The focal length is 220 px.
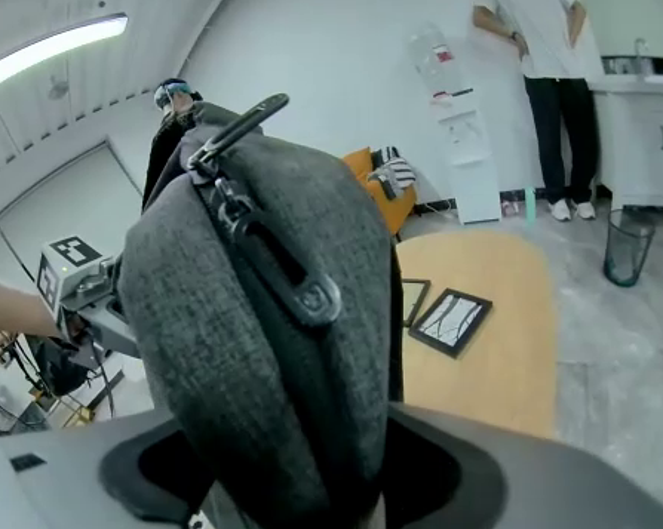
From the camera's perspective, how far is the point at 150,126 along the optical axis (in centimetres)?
213.1

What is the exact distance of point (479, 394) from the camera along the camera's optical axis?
27.3cm

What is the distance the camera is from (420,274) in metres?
0.566

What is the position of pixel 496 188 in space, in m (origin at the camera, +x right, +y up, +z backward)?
(1.002, 0.478, -1.227)

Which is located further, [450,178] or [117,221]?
[117,221]

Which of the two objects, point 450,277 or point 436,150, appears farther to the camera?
point 436,150

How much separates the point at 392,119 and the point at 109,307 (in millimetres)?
1914

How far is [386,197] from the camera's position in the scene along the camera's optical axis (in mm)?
1386

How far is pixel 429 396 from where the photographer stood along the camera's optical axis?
0.305 m

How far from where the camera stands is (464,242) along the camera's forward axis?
598 mm

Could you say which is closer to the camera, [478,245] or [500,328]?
[500,328]

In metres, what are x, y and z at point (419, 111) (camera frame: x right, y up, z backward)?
(0.629, 1.079, -1.435)

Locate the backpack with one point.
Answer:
[264, 316]

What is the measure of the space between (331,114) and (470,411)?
6.785 ft

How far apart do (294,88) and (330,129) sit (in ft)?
1.596

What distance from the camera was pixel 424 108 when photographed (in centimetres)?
140.5

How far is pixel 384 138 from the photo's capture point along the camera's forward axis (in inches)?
65.48

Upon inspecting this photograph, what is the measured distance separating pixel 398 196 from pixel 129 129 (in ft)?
10.273
